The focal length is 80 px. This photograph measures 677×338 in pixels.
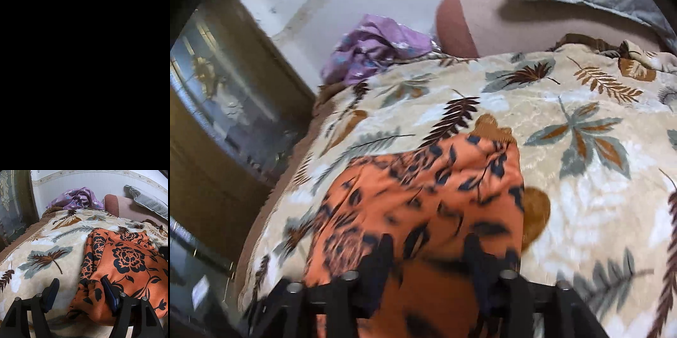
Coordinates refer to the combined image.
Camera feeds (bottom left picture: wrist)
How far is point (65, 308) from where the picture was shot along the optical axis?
106mm

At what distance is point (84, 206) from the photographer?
21.38 inches

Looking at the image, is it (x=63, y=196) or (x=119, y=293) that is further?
(x=63, y=196)

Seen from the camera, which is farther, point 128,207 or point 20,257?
point 128,207

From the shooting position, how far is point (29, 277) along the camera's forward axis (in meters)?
0.148

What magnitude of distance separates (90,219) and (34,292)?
44.3cm

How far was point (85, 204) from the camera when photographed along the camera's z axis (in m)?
0.525

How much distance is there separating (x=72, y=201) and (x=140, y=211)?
1.794ft

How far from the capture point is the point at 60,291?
13.1cm

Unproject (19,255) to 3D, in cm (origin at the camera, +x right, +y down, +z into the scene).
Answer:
(-23.3, 0.1, 21.9)

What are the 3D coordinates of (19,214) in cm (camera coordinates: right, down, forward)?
(-70.9, -46.3, 57.5)

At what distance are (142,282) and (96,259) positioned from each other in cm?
8.9

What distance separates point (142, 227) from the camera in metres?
0.409

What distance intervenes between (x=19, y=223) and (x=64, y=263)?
880 mm

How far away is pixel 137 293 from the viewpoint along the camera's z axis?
0.274 ft

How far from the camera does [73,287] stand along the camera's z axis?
0.139 meters

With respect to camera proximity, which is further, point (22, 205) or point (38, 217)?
point (38, 217)

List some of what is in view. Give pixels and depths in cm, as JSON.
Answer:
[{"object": "satiny orange garment", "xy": [129, 260], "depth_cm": 13.0}, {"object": "plush leaf-print blanket", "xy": [31, 242], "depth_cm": 29.0}]
